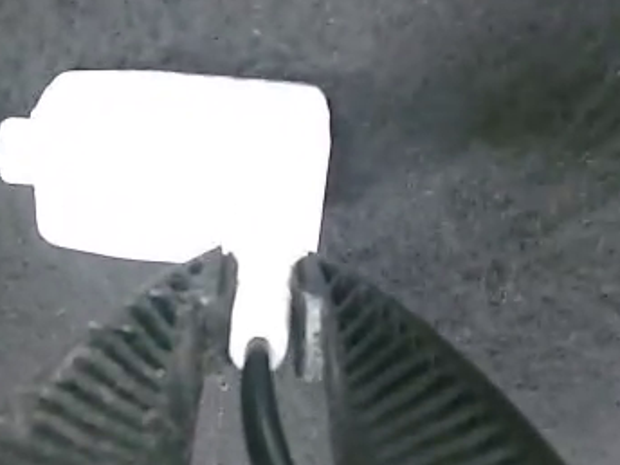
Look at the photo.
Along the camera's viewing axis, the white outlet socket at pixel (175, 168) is 14 cm out.
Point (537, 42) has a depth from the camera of 13 cm.
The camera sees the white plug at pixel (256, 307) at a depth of 13 cm.
